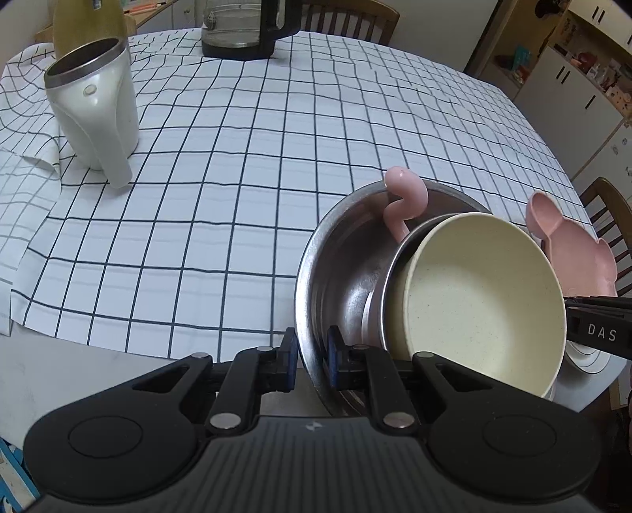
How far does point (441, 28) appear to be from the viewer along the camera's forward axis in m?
0.90

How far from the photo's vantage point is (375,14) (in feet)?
2.81

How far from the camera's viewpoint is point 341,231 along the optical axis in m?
0.16

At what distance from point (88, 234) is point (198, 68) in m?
0.32

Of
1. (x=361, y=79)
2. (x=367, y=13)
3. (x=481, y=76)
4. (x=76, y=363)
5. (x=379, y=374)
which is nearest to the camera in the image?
(x=379, y=374)

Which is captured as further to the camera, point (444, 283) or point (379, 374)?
point (444, 283)

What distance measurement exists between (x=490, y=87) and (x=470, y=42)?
0.71 metres

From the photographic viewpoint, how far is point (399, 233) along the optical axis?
0.17 m

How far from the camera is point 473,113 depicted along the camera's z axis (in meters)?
0.46

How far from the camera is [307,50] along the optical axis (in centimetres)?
45.0

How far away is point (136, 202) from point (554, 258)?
0.47 meters

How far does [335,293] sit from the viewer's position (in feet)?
0.53

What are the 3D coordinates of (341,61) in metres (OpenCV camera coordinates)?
(0.052, -0.368, 0.448)

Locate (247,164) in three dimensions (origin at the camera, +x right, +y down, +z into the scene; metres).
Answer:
(-0.067, -0.100, 0.285)

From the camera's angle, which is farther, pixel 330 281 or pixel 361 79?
pixel 361 79

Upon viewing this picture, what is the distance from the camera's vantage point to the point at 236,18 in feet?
1.08

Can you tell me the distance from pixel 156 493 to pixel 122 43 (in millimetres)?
315

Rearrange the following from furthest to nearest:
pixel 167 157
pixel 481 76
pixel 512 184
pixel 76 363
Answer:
pixel 481 76 > pixel 512 184 > pixel 167 157 > pixel 76 363

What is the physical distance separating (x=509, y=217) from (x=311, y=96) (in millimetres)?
316

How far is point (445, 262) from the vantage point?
0.15 meters

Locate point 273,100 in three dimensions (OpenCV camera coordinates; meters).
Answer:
(-0.052, -0.216, 0.348)

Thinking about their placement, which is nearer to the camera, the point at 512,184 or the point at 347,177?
the point at 347,177

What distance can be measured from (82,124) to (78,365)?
0.636ft
